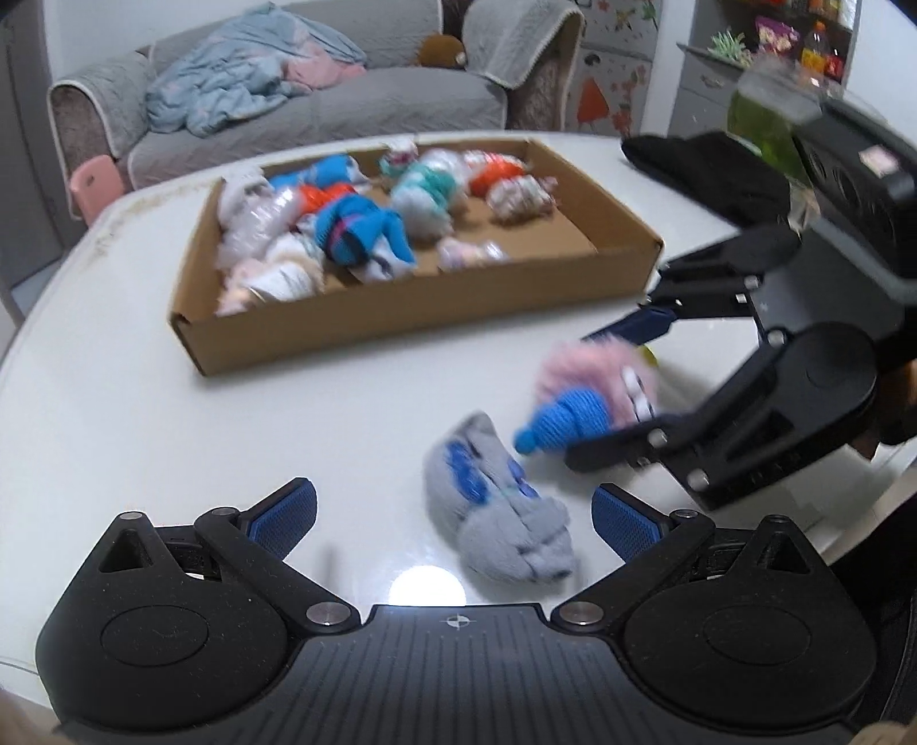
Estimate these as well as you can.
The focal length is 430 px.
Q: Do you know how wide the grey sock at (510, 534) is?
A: Approximately 3.8 centimeters.
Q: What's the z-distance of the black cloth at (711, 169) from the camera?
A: Approximately 42.1 centimeters.
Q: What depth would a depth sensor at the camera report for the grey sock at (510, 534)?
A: Approximately 15.4 centimeters.
